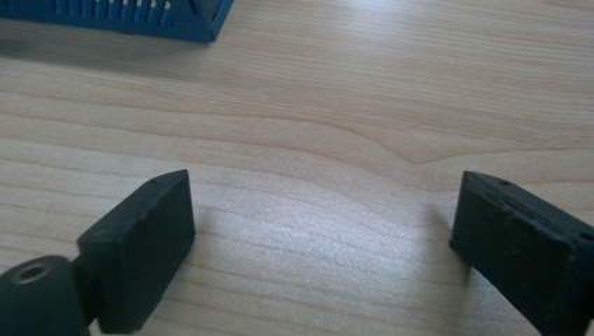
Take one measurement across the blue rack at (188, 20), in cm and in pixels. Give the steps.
Actual size ≈ 9.2 cm
Opposite edges: (38, 21), (223, 21)
Size in pixels = 223 − 38 = 185 px
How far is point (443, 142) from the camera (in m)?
0.117
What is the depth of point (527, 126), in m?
0.120
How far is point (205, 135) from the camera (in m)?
0.119
